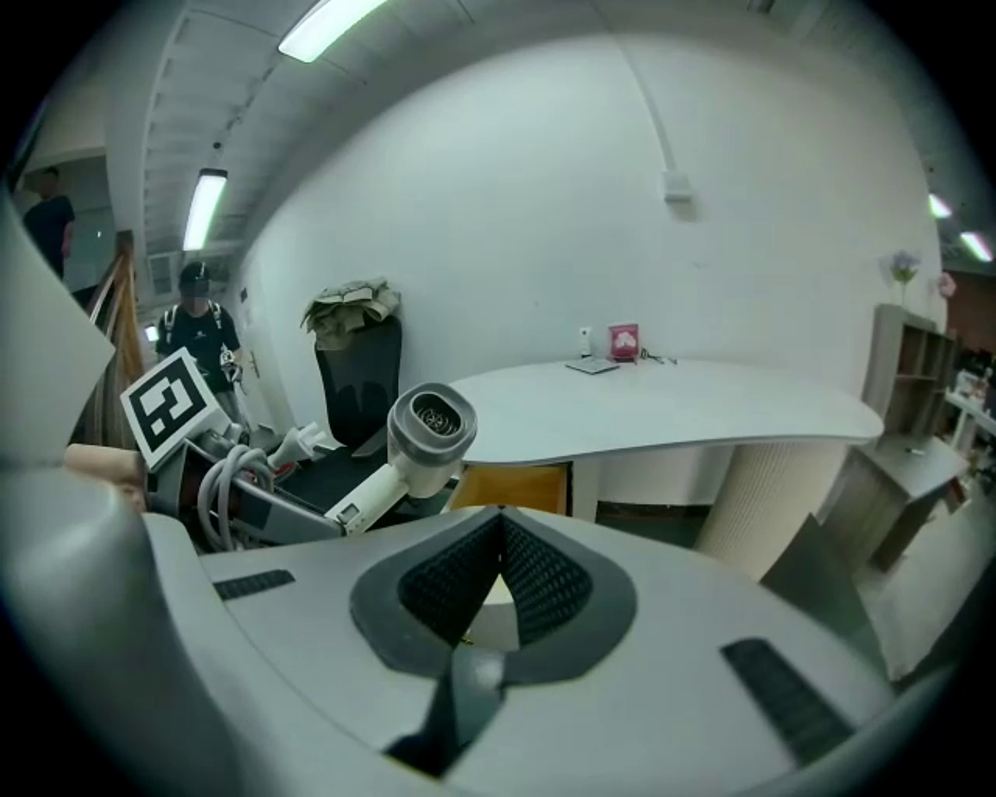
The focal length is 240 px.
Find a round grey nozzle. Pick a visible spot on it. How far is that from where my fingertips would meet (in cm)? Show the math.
Where the fingertips would meet: at (486, 505), depth ≈ 10.7 cm
Round grey nozzle: at (430, 424), depth ≈ 17.1 cm
Forward = object depth − fingertip depth = 17.1 − 10.7 = 6.4 cm
Right of the fingertips ≈ -4.6 cm
Down from the fingertips ≈ -3.0 cm
Straight-line distance = √(forward² + right² + down²) = √(6.4² + (-4.6)² + (-3.0)²) = 8.4 cm
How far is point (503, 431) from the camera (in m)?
0.397
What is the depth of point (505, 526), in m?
0.098
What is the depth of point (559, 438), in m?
0.353
